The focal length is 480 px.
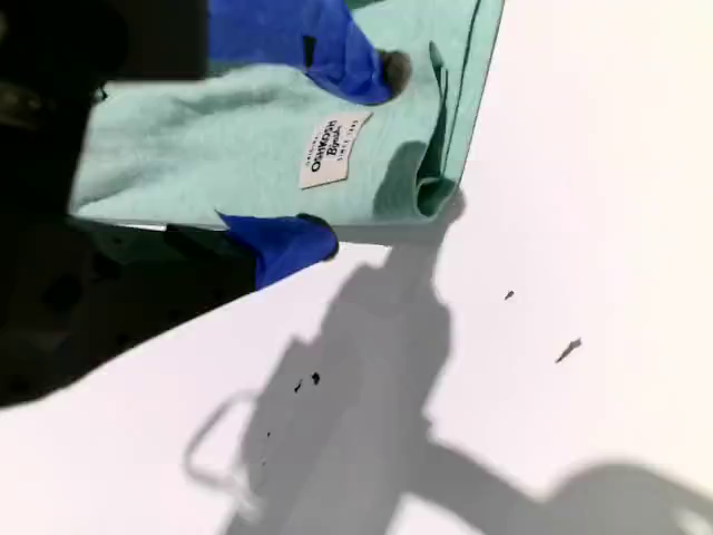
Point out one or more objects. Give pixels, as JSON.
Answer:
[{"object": "small white label", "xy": [332, 149]}, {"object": "cloth", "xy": [201, 145]}]

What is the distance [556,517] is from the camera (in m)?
0.111
